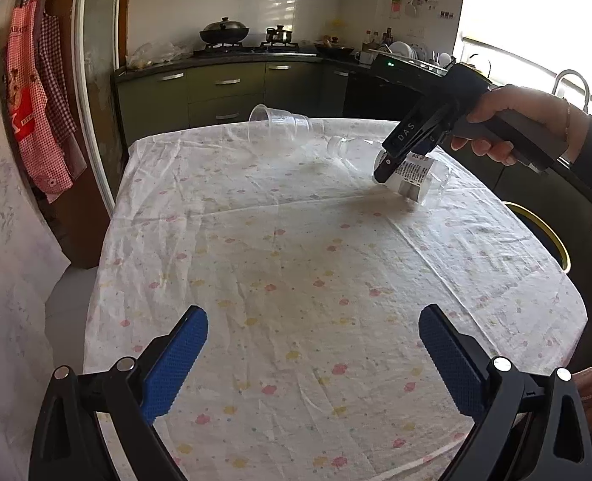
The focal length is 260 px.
(1) Estimate the distance from the camera to the spot at pixel (342, 60).
Solution: 52.4 inches.
(2) distance camera the spot at pixel (527, 172)
Solution: 23.9 inches.
(3) Is the spot at pixel (423, 388) further away from the camera than the spot at pixel (354, 227)?
Solution: No.
(4) is the spot at pixel (331, 173) further away than 20 inches from cam
Solution: No.
(5) Need depth of the spot at pixel (348, 49) from the camera.
Solution: 58.1 inches.
